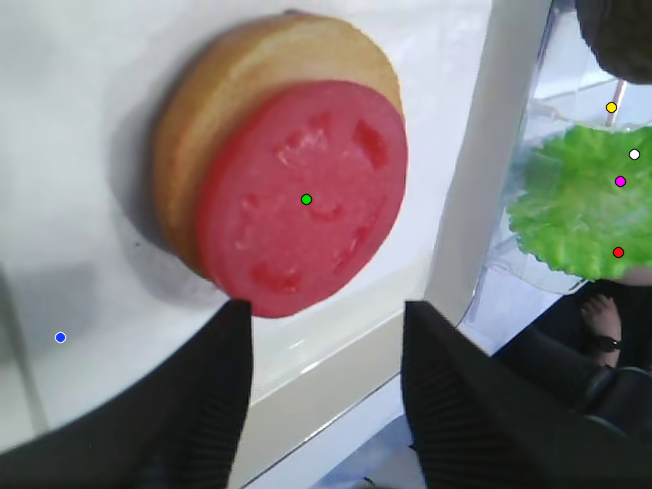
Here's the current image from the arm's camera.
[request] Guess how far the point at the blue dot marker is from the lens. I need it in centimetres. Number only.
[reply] 14.8
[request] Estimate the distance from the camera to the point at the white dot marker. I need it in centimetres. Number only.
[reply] 28.7
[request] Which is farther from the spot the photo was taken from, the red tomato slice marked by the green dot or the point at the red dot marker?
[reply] point at the red dot marker
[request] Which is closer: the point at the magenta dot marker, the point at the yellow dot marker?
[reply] point at the magenta dot marker
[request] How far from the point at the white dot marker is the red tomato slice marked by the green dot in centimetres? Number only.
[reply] 22.4
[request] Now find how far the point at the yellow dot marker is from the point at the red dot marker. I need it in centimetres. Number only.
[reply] 14.1
